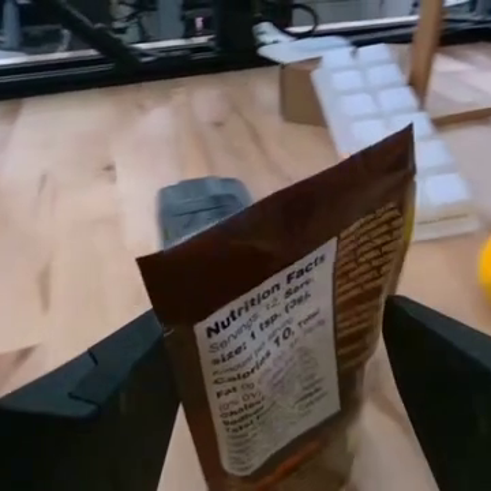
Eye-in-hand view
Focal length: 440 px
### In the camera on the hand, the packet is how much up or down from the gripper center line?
up 1.8 centimeters

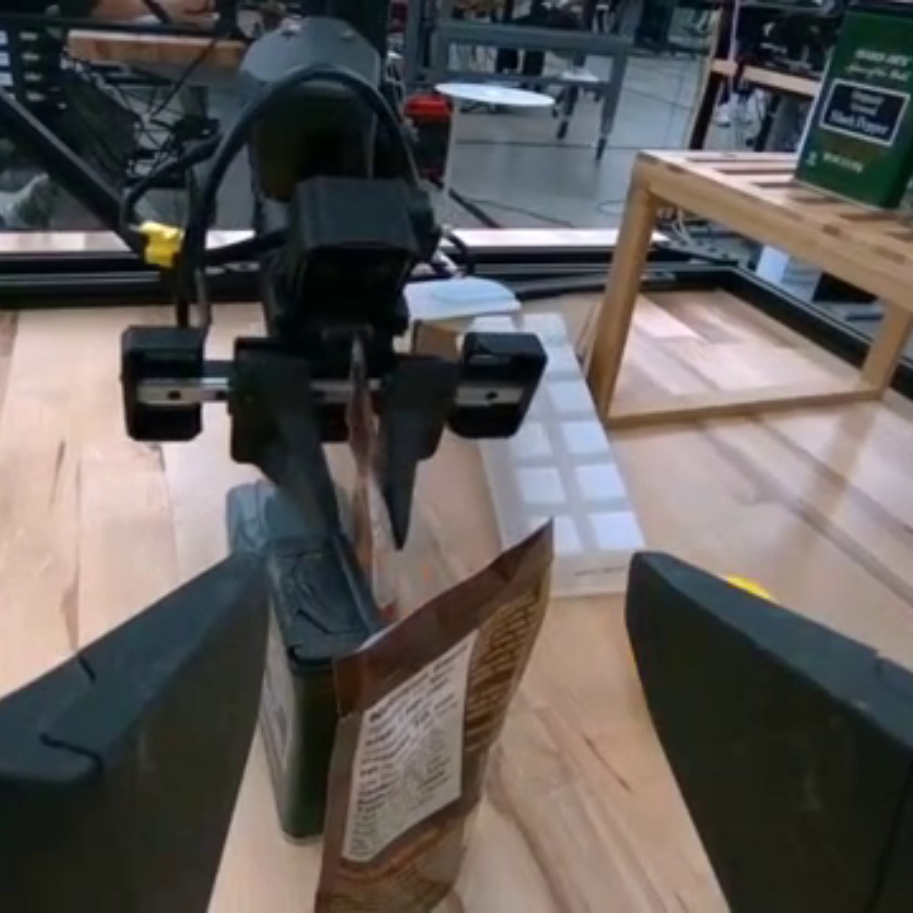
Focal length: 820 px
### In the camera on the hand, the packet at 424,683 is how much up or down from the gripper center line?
down 6.5 centimeters

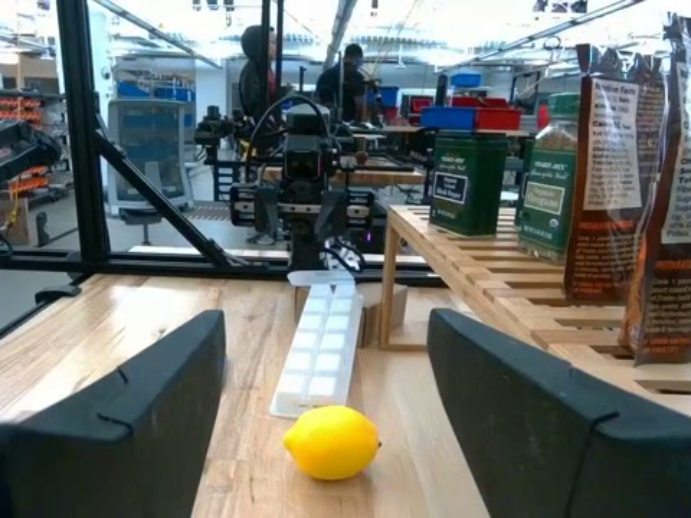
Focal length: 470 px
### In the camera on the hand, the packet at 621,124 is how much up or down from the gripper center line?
up 3.8 centimeters

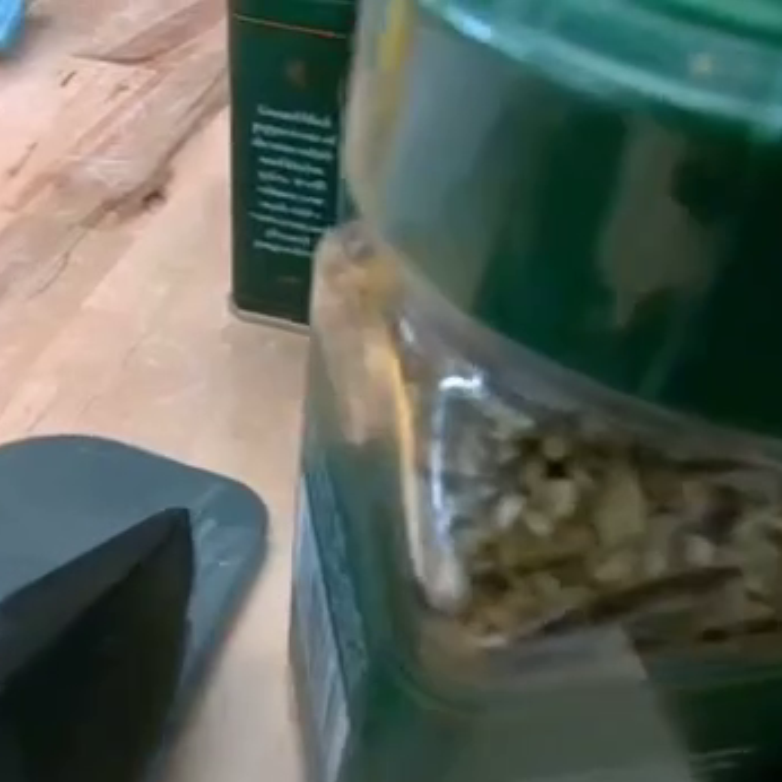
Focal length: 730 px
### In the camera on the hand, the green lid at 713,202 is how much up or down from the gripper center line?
up 5.2 centimeters

